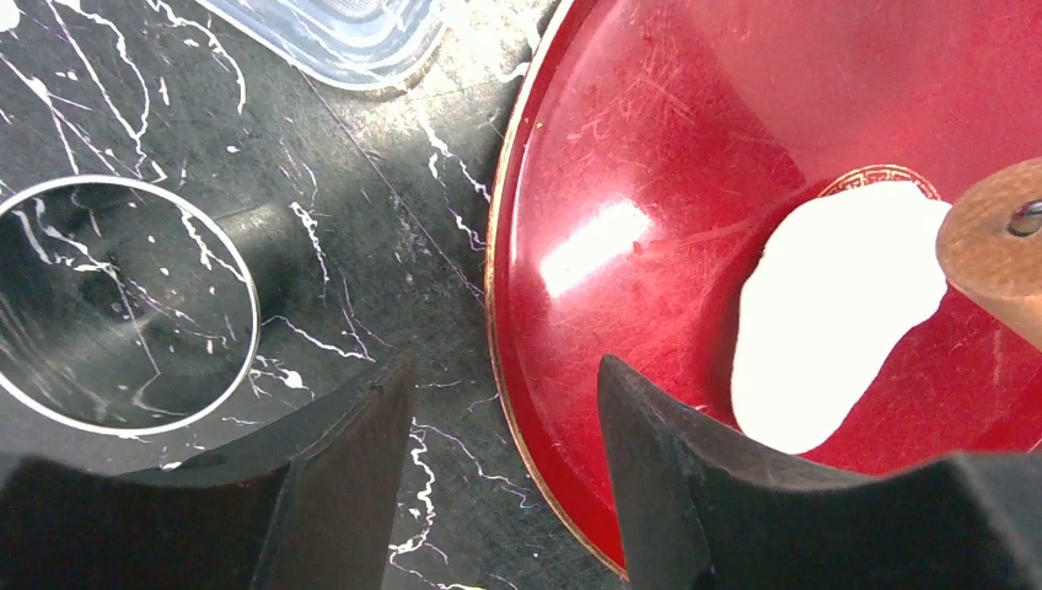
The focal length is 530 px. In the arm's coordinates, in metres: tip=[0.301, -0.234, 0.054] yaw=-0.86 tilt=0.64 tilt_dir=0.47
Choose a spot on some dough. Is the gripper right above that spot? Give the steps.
Dough: at (836, 320)
Where the gripper would land: (489, 330)
Offset right in the image: about 0.126 m
Offset up in the image: about 0.000 m
Image right, in the arm's axes = (cos(yaw), sin(yaw)) = (cos(-0.86), sin(-0.86)) = (0.652, -0.758)
Image up, in the arm's axes = (-sin(yaw), cos(yaw)) = (0.758, 0.652)
Move = offset right * image right + offset up * image up = 0.126 * (0.652, -0.758) + 0.000 * (0.758, 0.652) = (0.082, -0.096) m
New position = tip + move = (0.301, -0.234) + (0.082, -0.096) = (0.383, -0.330) m
Distance to move = sqrt(0.082^2 + (-0.096)^2) = 0.126 m
Lined up (within 0.02 m)? 0.126 >= 0.02, so no
